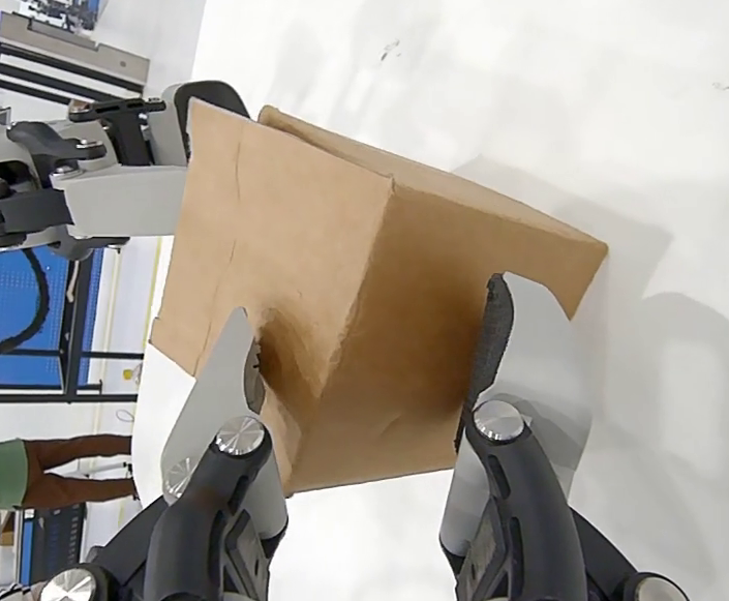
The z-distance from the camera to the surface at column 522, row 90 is 0.176 metres.
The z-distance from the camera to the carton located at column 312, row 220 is 0.109 metres.
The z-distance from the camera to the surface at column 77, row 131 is 0.207 metres.
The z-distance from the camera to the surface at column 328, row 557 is 0.252 metres.
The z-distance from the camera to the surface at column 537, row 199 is 0.166 metres.
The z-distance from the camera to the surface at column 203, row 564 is 0.065 metres.
